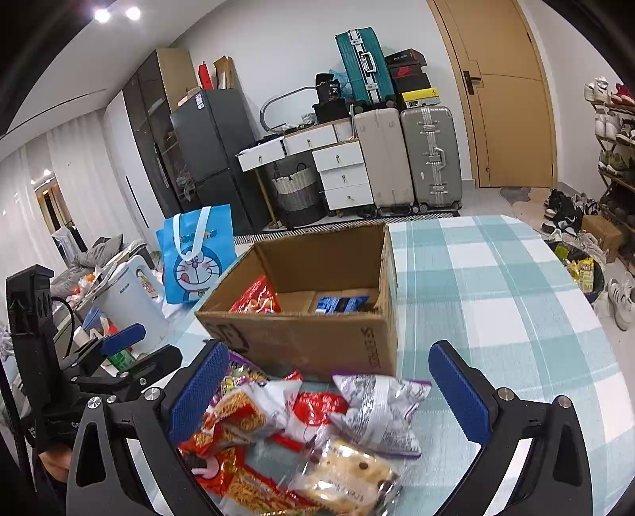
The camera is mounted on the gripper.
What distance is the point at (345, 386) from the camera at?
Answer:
Around 0.23m.
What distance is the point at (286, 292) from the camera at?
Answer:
Around 0.46m.
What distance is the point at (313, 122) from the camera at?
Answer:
Around 1.97m.
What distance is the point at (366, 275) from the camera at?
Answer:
Around 0.40m.
